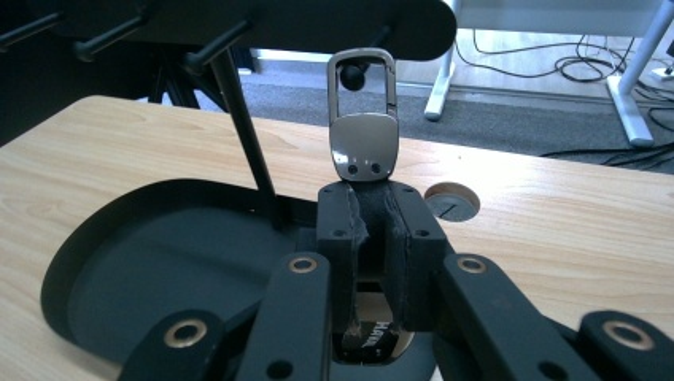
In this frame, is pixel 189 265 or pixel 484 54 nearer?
pixel 189 265

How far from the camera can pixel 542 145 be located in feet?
4.388

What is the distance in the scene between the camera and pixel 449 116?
1.509m

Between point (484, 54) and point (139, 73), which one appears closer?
point (139, 73)

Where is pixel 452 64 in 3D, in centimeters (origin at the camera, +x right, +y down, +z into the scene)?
(59.7, -64.9, 177.5)

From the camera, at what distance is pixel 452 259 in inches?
2.84

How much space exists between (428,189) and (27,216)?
397 mm

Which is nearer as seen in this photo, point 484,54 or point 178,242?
point 178,242

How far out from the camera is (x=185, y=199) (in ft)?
1.074

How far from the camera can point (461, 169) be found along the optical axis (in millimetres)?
347

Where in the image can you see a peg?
[350,75]

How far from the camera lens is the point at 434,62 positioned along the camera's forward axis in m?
1.856

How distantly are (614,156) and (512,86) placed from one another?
0.555 m

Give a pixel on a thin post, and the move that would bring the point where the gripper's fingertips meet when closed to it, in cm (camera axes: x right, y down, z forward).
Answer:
(242, 127), offset (-6.9, -4.7, 11.1)

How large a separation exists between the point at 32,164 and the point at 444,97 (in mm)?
1468

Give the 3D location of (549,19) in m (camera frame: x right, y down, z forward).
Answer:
(0.845, -0.677, 1.360)

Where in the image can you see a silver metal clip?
(363, 143)

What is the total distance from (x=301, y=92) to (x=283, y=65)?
0.330 m

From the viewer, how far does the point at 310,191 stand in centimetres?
34.1

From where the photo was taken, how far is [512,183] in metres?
0.328
